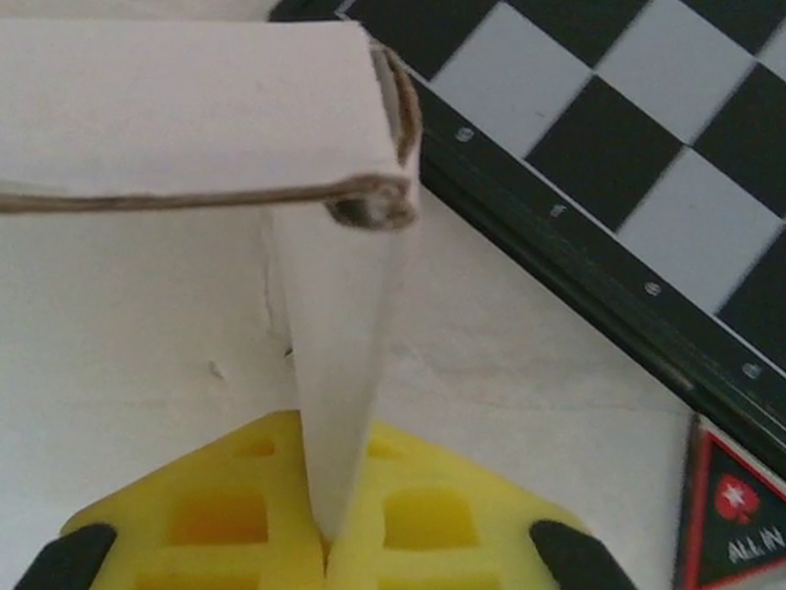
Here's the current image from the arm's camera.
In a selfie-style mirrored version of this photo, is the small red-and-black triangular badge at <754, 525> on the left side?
Yes
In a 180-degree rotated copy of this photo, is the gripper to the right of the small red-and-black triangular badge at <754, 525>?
Yes
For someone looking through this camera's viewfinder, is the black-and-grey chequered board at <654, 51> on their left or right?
Right
